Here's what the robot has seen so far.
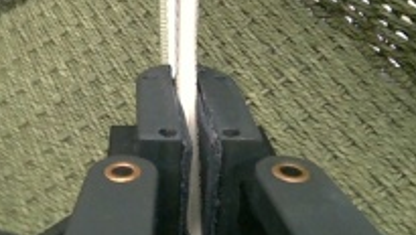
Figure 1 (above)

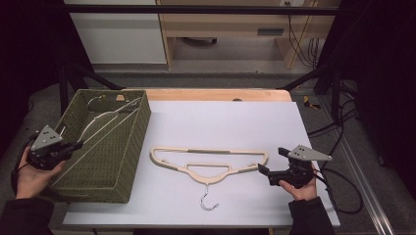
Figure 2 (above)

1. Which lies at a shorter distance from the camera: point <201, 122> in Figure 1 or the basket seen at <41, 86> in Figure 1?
That's point <201, 122> in Figure 1.
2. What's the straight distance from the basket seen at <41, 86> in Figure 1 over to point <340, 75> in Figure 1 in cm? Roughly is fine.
About 18cm.
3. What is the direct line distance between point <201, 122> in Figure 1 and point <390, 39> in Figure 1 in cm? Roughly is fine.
Somewhere around 18cm.
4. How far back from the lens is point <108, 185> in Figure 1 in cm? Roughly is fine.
The camera is 7cm from point <108, 185> in Figure 1.
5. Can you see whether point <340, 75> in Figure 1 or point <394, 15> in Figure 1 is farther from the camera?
Point <340, 75> in Figure 1 is further away.
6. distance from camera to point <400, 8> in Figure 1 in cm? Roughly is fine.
Estimated at 22cm.
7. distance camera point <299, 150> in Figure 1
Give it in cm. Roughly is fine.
Roughly 24cm.
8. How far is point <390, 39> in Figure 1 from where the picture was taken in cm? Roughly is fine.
It's 24cm away.
